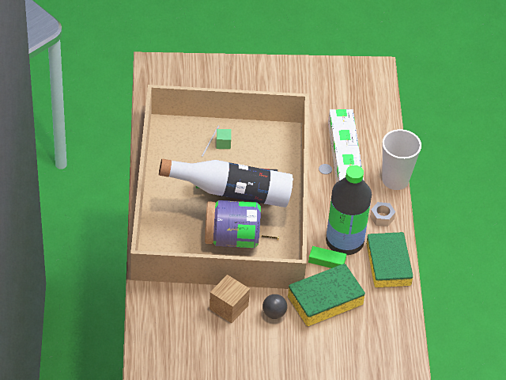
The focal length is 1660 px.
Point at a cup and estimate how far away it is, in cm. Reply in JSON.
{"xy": [399, 157], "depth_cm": 296.1}
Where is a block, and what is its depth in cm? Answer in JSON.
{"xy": [229, 298], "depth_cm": 280.3}
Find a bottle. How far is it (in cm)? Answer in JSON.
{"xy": [349, 212], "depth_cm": 284.9}
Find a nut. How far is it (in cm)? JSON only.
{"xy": [381, 218], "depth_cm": 297.1}
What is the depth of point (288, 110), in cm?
311.2
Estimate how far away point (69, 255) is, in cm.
387.7
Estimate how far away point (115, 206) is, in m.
3.980
